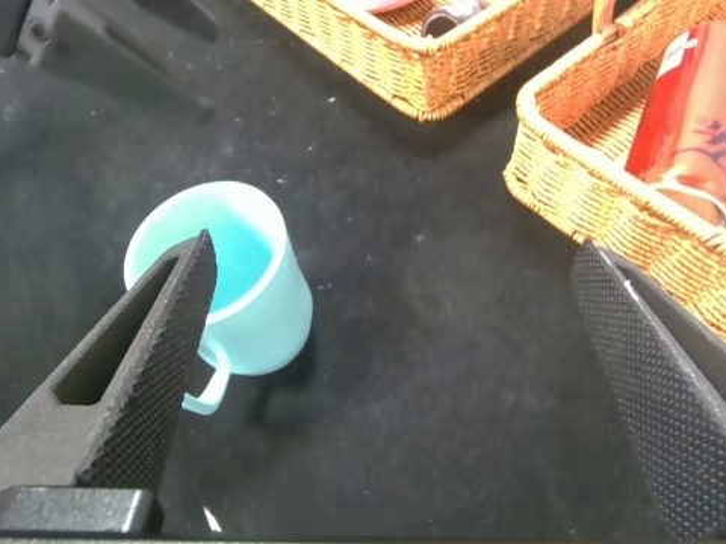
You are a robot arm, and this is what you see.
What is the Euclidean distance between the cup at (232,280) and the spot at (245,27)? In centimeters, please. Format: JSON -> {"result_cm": 30.9}
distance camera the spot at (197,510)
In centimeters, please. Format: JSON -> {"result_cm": 26.4}
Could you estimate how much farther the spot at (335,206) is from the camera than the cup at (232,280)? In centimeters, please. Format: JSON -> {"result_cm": 5.7}
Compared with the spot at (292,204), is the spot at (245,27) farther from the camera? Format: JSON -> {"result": true}
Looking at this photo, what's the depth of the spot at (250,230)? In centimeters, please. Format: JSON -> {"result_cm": 26.9}
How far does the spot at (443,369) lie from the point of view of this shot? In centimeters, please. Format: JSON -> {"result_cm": 28.2}
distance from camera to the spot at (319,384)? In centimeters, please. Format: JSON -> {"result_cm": 28.9}
